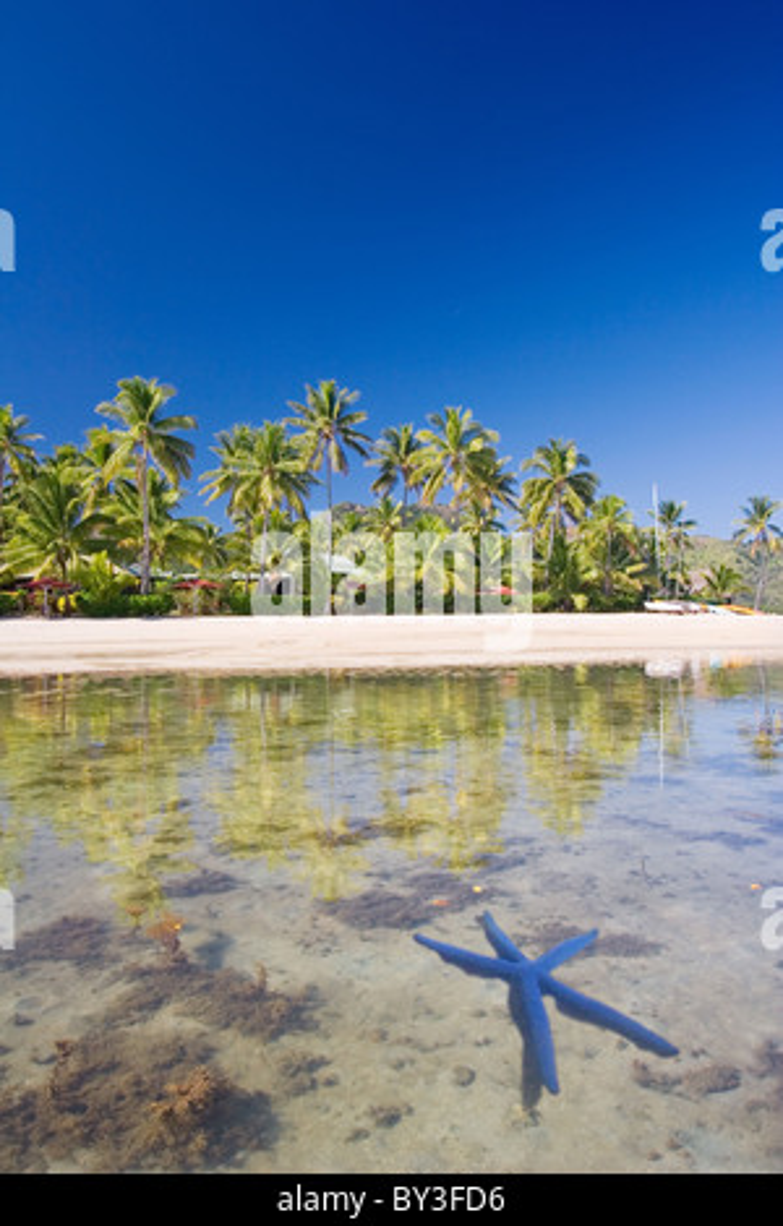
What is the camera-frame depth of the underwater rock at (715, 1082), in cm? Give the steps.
Edge pixels: (683, 1085), (741, 1074)
True span across the line of sight ≈ 21.0 cm
Span in pixels = √((741 - 683)² + (1085 - 1074)²) = 59 px
Focal length ≈ 730 px
Depth = focal length · true span / span in pixels = 730 · 21.0 / 59 = 259.8 cm
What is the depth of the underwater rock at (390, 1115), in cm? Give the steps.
Edge pixels: (369, 1113), (411, 1113)
True span across the line of sight ≈ 14.2 cm
Span in pixels = 411 - 369 = 42 px
Depth = focal length · true span / span in pixels = 730 · 14.2 / 42 = 246.8 cm
